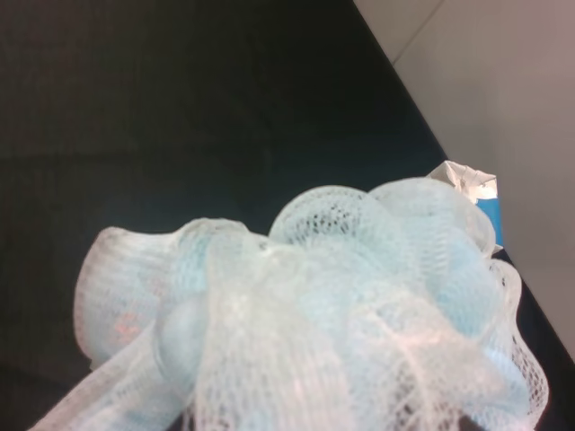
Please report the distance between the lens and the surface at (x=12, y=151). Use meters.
It's 0.394 meters away.
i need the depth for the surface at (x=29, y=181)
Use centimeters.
Its depth is about 38.9 centimeters.
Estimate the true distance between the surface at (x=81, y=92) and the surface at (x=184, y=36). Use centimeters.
About 12.9 centimeters.
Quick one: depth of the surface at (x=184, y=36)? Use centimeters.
About 52.6 centimeters from the camera.
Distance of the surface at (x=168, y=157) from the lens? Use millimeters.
Looks like 449 millimeters.
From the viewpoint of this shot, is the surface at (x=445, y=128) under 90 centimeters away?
yes
